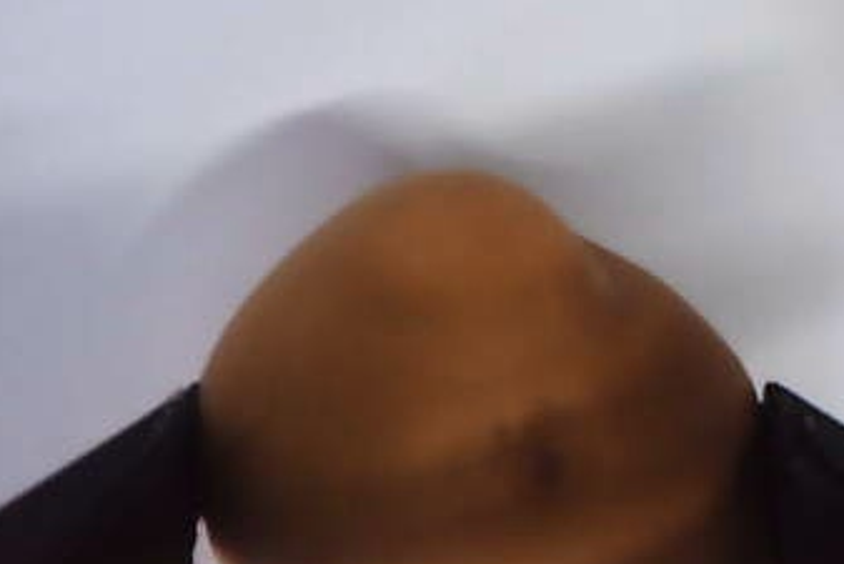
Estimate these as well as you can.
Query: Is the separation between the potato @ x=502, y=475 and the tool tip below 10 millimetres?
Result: No
